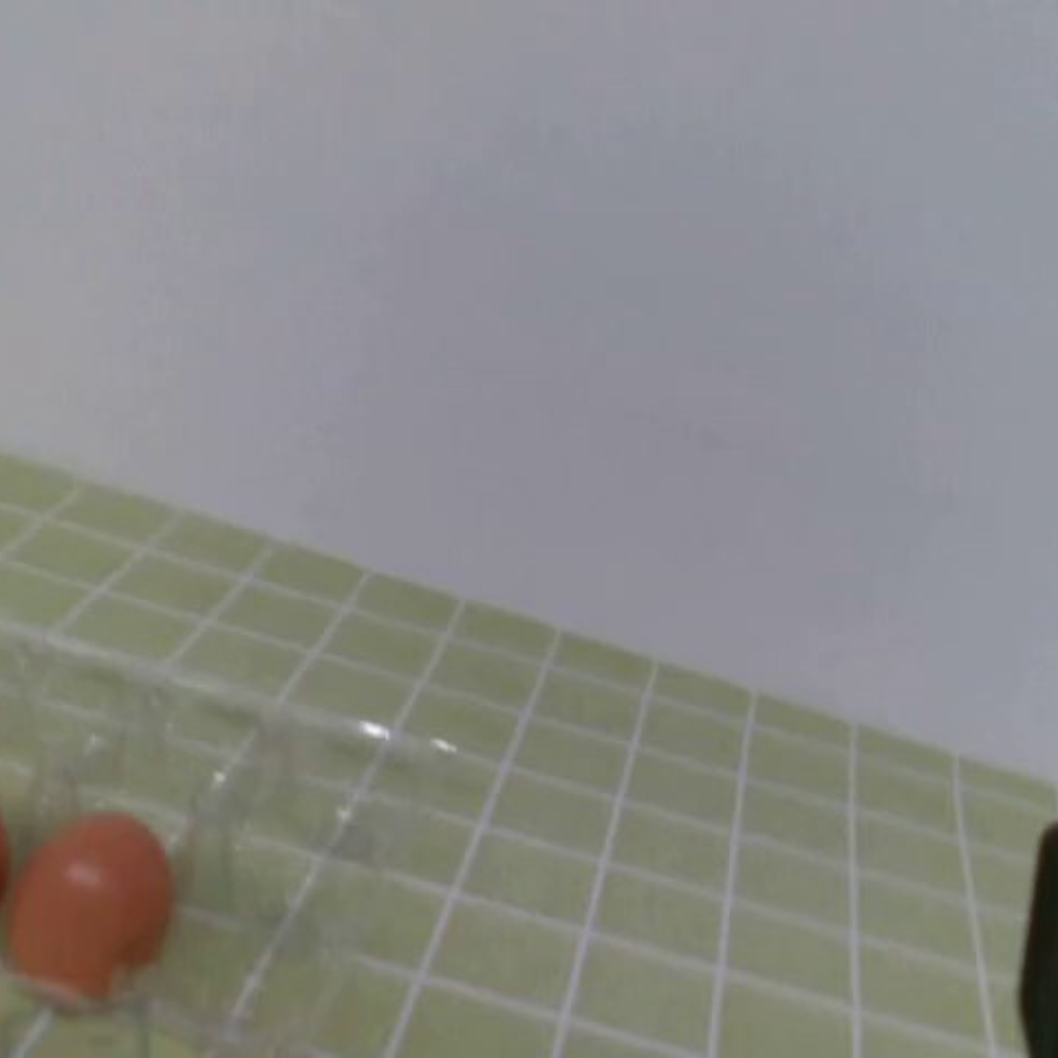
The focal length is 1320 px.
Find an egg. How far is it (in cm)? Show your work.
Location: (89, 904)
Opposite edges: (23, 874), (166, 931)
Apparent size = √((166 − 23)² + (931 − 874)²) = 154 px
Actual size ≈ 4.4 cm
Depth = focal length × actual size / apparent size = 1320 × 4.4 / 154 = 37.7 cm
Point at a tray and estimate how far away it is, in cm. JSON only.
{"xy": [322, 772], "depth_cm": 49.9}
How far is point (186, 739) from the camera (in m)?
0.50
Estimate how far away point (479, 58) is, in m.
0.52
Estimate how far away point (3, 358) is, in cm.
62.4
